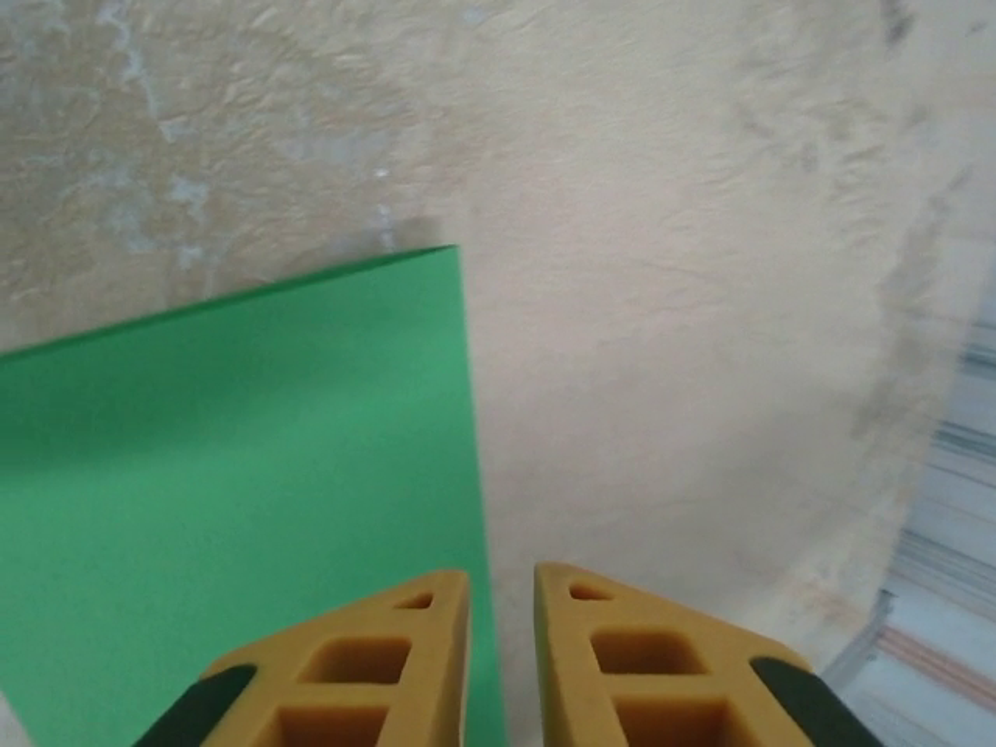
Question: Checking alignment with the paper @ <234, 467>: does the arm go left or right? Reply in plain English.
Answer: In this image, the paper @ <234, 467> sits on the gripper's left.

